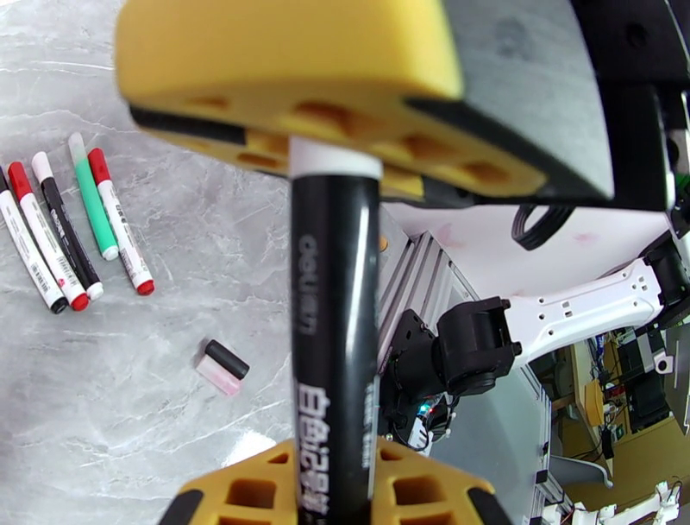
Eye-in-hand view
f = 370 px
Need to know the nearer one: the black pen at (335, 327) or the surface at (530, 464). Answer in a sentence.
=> From the camera's viewpoint, the closer of the black pen at (335, 327) and the surface at (530, 464) is the black pen at (335, 327).
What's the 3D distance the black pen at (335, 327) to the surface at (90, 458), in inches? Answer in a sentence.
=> The distance from the black pen at (335, 327) to the surface at (90, 458) is 9.3 inches.
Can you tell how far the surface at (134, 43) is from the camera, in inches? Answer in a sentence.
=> The camera is separated from the surface at (134, 43) by 1.2 inches.
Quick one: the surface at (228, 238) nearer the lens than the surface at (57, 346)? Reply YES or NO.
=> NO
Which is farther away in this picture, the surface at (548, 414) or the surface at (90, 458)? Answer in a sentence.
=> Of the surface at (548, 414) and the surface at (90, 458), the one sitting further away is the surface at (548, 414).
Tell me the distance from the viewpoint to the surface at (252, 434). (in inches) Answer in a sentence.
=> From the viewpoint of this photo, the surface at (252, 434) is 10.6 inches away.
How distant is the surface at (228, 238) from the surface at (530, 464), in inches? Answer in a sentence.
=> The real-world distance between the surface at (530, 464) and the surface at (228, 238) is approximately 26.7 inches.
